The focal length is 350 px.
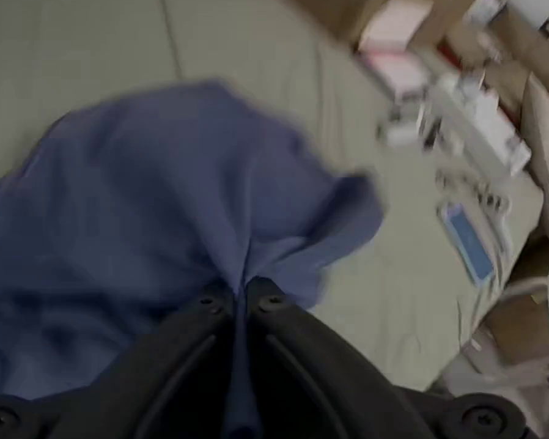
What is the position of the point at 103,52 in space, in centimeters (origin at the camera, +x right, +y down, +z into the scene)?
(-23.7, -22.3, 40.1)

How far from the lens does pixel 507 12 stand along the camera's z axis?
117.2cm

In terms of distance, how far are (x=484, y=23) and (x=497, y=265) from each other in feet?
4.123

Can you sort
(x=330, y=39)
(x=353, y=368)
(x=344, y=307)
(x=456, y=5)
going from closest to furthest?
(x=353, y=368), (x=344, y=307), (x=330, y=39), (x=456, y=5)

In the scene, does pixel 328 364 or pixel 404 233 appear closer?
pixel 328 364

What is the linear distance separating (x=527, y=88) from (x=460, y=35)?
30.3 cm

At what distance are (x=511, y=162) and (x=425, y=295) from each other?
0.455 m

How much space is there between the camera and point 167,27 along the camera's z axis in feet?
1.561

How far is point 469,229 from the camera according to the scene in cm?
58.0

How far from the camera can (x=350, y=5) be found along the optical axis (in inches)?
24.29

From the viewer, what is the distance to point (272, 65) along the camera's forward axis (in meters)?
0.542

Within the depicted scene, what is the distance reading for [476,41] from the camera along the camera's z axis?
105.2cm

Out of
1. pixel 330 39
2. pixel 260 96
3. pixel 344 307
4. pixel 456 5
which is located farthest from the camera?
pixel 456 5

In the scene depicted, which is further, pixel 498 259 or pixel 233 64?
pixel 498 259

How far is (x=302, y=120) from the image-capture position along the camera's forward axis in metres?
0.508

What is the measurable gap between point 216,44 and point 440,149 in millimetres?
483

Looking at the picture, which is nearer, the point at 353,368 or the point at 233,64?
the point at 353,368

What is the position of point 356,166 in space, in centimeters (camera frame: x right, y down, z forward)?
(12.5, -7.7, 51.9)

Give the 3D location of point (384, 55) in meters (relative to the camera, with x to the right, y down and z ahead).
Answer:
(0.268, -0.370, 0.730)

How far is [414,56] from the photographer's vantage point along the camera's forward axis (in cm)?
81.5

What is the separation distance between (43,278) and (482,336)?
1474mm

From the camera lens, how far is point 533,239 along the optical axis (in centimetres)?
105.7

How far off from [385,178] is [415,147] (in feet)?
0.453
